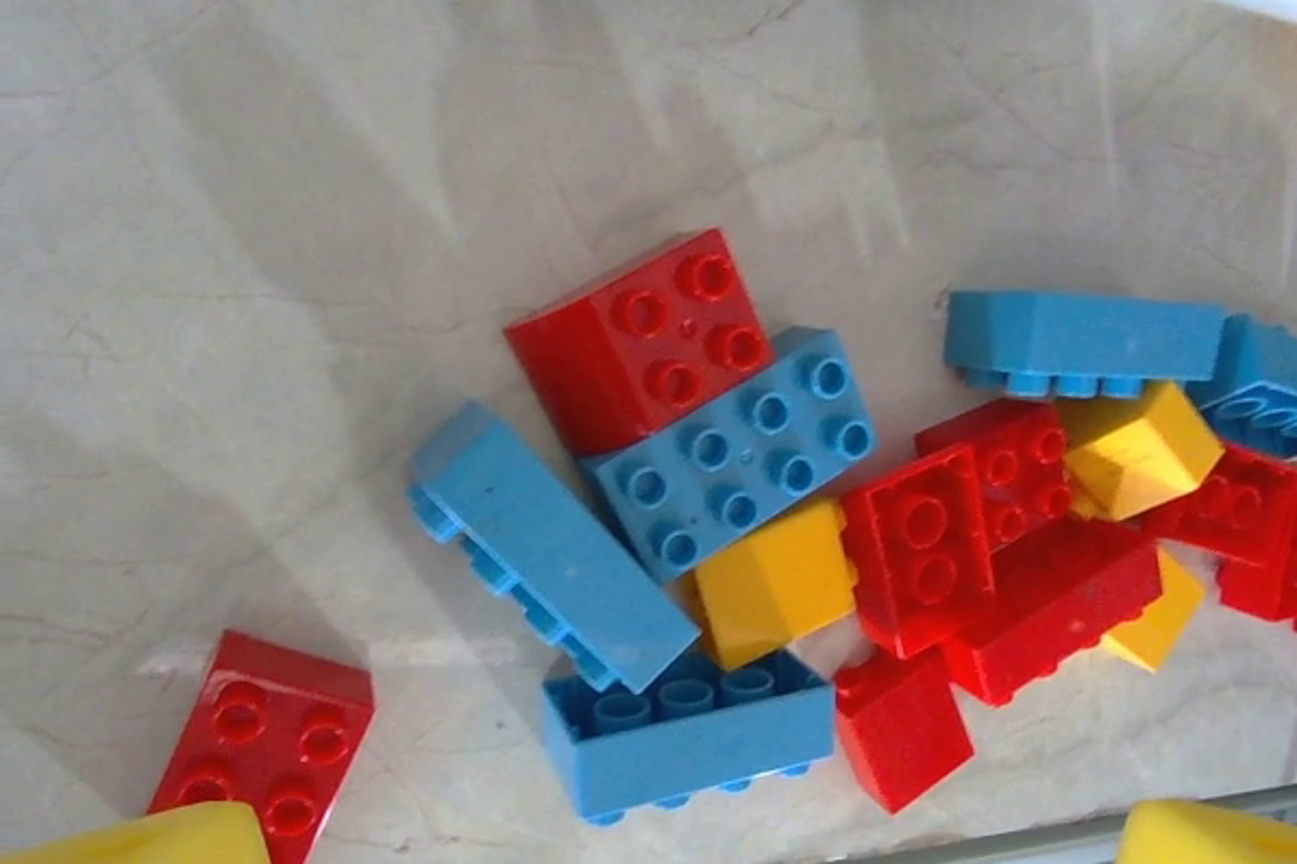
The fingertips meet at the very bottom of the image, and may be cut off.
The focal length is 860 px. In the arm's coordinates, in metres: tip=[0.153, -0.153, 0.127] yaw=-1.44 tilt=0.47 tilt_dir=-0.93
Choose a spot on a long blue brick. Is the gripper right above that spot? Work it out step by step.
Long blue brick: pixel (1023, 342)
Going straight down, the gripper lands at: (493, 589)
Offset right in the image ~ 0.124 m
Offset up in the image ~ 0.050 m
Image right, in the arm's axes = (cos(yaw), sin(yaw)) = (cos(-1.44), sin(-1.44)) = (0.130, -0.991)
Image up, in the arm's axes = (-sin(yaw), cos(yaw)) = (0.991, 0.130)
Move = offset right * image right + offset up * image up = 0.124 * (0.130, -0.991) + 0.050 * (0.991, 0.130) = (0.066, -0.116) m
Target = tip + move = (0.153, -0.153) + (0.066, -0.116) = (0.219, -0.269) m
Length of the move = sqrt(0.066**2 + (-0.116)**2) = 0.133 m
Lined up (within 0.02 m)? 0.133 >= 0.02, so no
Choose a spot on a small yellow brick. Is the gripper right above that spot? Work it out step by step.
Small yellow brick: pixel (780, 582)
Going straight down, the gripper lands at: (493, 589)
Offset right in the image ~ 0.067 m
Offset up in the image ~ -0.005 m
Image right, in the arm's axes = (cos(yaw), sin(yaw)) = (cos(-1.44), sin(-1.44)) = (0.130, -0.991)
Image up, in the arm's axes = (-sin(yaw), cos(yaw)) = (0.991, 0.130)
Move = offset right * image right + offset up * image up = 0.067 * (0.130, -0.991) + (-0.005) * (0.991, 0.130) = (0.004, -0.067) m
Target = tip + move = (0.153, -0.153) + (0.004, -0.067) = (0.157, -0.220) m
Length of the move = sqrt(0.004**2 + (-0.067)**2) = 0.067 m
Lined up (within 0.02 m)? 0.067 >= 0.02, so no
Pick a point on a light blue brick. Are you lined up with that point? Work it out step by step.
Light blue brick: pixel (1285, 397)
Going straight down, the gripper lands at: (493, 589)
Offset right in the image ~ 0.223 m
Offset up in the image ~ 0.034 m
Image right, in the arm's axes = (cos(yaw), sin(yaw)) = (cos(-1.44), sin(-1.44)) = (0.130, -0.991)
Image up, in the arm's axes = (-sin(yaw), cos(yaw)) = (0.991, 0.130)
Move = offset right * image right + offset up * image up = 0.223 * (0.130, -0.991) + 0.034 * (0.991, 0.130) = (0.063, -0.217) m
Target = tip + move = (0.153, -0.153) + (0.063, -0.217) = (0.216, -0.370) m
Length of the move = sqrt(0.063**2 + (-0.217)**2) = 0.226 m
Lined up (within 0.02 m)? 0.226 >= 0.02, so no
